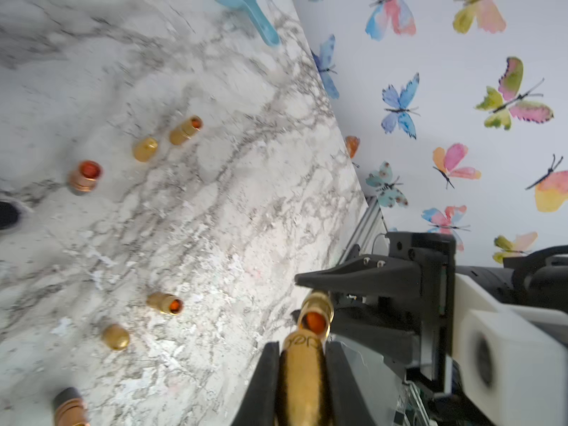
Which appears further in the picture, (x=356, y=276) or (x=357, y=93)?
(x=357, y=93)

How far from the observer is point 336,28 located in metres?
0.59

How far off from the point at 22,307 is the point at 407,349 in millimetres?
308

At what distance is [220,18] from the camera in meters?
0.40

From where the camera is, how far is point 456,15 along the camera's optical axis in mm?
462

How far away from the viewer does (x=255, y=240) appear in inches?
15.72

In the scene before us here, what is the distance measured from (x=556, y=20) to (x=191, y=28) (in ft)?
2.02

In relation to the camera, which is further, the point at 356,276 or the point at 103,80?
the point at 103,80

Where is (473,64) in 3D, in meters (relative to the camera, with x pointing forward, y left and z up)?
(0.483, -0.399, 0.291)

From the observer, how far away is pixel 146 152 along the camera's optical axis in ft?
0.91

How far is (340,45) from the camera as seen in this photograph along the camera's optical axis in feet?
1.99

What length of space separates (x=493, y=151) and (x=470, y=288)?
0.59 metres

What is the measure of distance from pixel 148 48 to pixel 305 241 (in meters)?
0.38

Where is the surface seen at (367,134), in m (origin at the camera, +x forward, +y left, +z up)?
(0.680, -0.244, 0.211)

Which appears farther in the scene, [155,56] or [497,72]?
[497,72]

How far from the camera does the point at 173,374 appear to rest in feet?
0.96

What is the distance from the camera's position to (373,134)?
2.199ft
